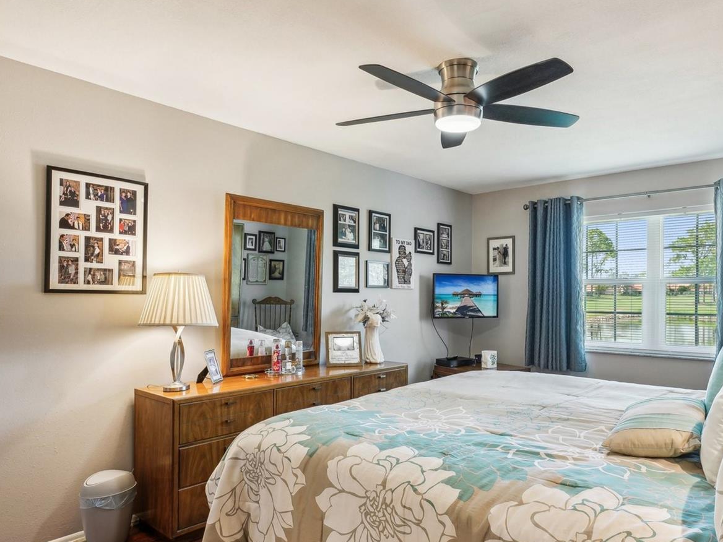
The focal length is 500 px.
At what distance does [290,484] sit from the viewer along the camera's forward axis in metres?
1.84

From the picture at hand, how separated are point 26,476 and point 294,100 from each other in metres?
2.52

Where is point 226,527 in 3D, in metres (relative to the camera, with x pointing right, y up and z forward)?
(-0.52, -1.00, 1.96)

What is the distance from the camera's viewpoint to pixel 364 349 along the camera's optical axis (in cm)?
420

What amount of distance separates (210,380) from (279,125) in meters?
1.80

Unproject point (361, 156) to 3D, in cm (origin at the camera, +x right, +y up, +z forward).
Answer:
(2, 98, 434)

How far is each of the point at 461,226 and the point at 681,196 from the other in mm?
2190

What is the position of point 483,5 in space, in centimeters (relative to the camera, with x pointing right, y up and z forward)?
(50, 108, 204)

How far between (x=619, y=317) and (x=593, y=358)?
46 cm

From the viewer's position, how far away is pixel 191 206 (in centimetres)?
341

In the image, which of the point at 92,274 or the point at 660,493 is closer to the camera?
the point at 660,493

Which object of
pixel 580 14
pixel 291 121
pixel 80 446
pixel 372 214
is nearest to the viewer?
pixel 580 14

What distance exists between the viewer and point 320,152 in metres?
4.21

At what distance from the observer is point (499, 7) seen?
2.05 meters

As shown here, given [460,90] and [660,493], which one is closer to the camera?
[660,493]

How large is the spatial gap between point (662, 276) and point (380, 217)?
2.64m

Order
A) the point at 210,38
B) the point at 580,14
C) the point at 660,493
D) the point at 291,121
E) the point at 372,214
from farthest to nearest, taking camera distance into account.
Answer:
the point at 372,214 → the point at 291,121 → the point at 210,38 → the point at 580,14 → the point at 660,493

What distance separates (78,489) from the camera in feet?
9.45

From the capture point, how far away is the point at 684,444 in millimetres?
1555

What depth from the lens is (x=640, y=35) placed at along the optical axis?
219 centimetres

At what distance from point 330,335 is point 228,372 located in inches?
34.9

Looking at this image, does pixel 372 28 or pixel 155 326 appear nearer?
pixel 372 28

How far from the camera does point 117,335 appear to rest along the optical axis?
10.0 ft
